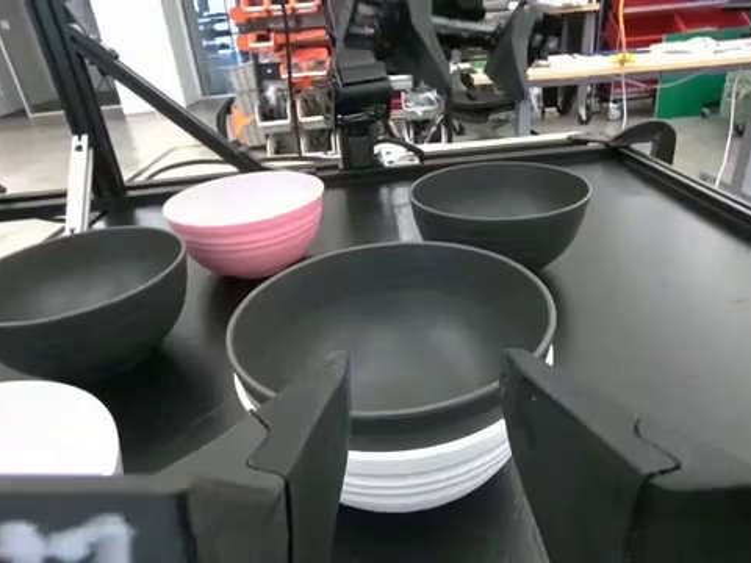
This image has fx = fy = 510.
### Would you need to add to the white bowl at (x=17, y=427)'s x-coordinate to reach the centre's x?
Yes.

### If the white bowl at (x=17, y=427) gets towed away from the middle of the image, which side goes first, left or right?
Left.

